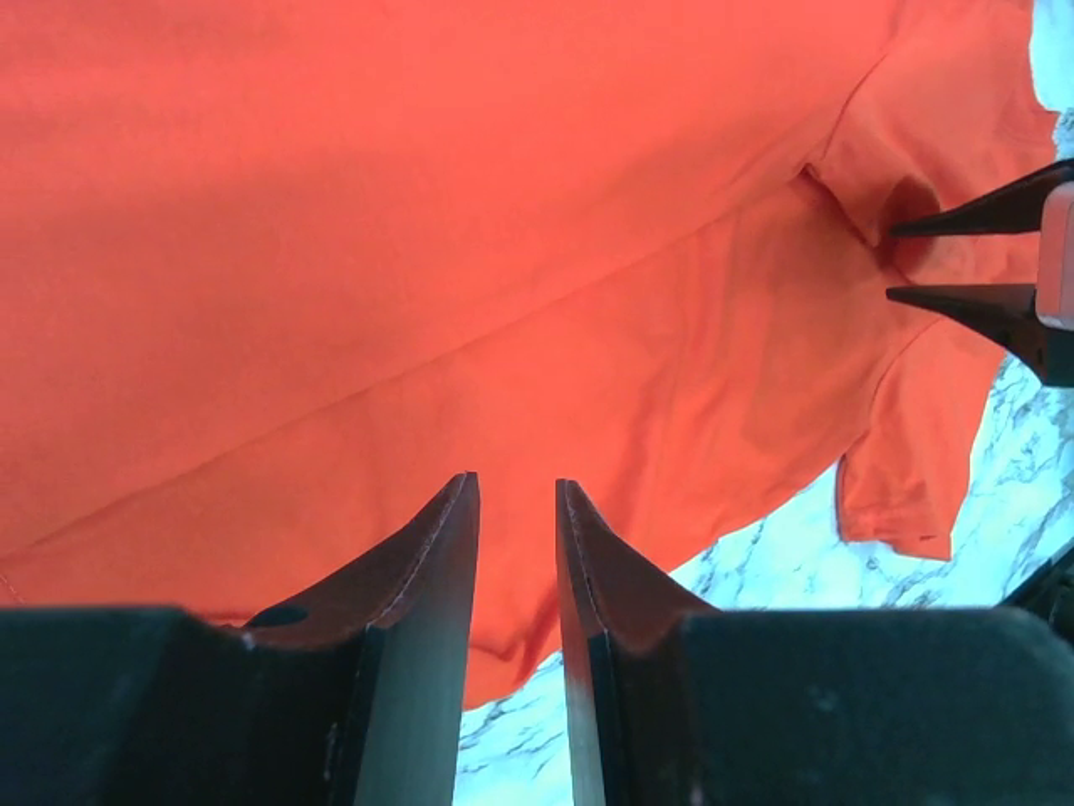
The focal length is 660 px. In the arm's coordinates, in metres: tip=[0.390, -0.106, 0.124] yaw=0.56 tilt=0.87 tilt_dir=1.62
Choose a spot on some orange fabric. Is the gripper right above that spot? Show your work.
Orange fabric: at (338, 256)
Spot straight below the gripper: (379, 428)
Offset right in the image ≈ -0.013 m
Offset up in the image ≈ 0.060 m
Image right, in the arm's axes = (cos(yaw), sin(yaw)) = (cos(0.56), sin(0.56)) = (0.847, 0.531)
Image up, in the arm's axes = (-sin(yaw), cos(yaw)) = (-0.531, 0.847)
Move = offset right · image right + offset up · image up = -0.013 · (0.847, 0.531) + 0.060 · (-0.531, 0.847) = (-0.043, 0.044) m
Target = tip + move = (0.390, -0.106) + (-0.043, 0.044) = (0.347, -0.062) m
Length of the move = √((-0.043)² + 0.044²) = 0.062 m
Lined up (within 0.02 m)? 0.062 ≥ 0.02, so no
